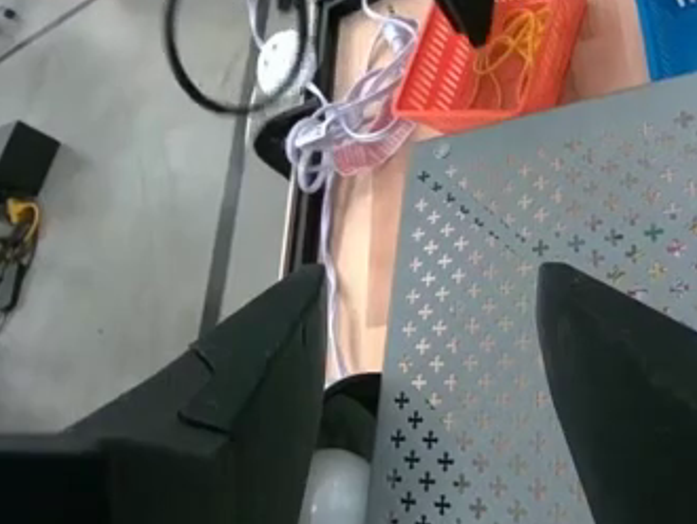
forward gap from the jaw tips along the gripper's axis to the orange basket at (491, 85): 43.4 centimeters
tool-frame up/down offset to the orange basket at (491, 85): Down 6.7 centimeters
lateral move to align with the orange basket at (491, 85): Right 8.1 centimeters
